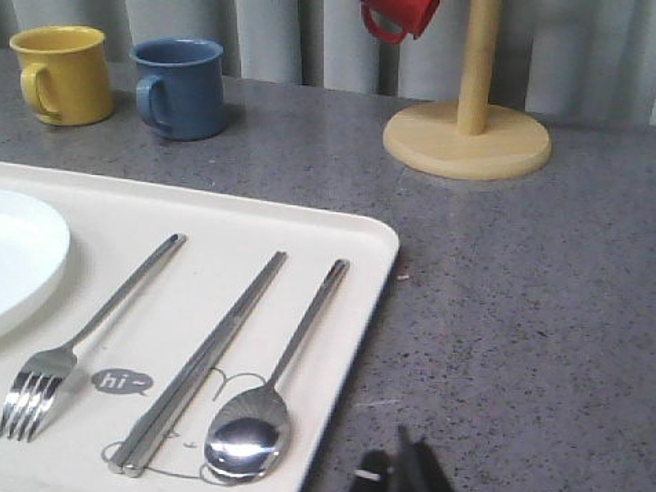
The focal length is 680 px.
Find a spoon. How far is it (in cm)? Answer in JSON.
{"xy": [248, 433], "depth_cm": 31.2}
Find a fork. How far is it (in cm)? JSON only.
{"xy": [47, 368], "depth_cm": 33.4}
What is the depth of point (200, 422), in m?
0.330
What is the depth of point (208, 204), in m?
0.485
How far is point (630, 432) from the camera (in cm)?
33.5
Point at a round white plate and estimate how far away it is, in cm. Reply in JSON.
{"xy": [10, 240], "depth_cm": 44.0}
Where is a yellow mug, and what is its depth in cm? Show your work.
Position in the image: (65, 79)
Endpoints: (20, 81), (106, 69)
Span in pixels = √((106 − 20)² + (81 − 69)²) = 87 px
Physical span ≈ 7.1 cm
Distance from the camera = focal length × physical span ÷ span in pixels = 680 × 7.1 ÷ 87 = 55.5 cm
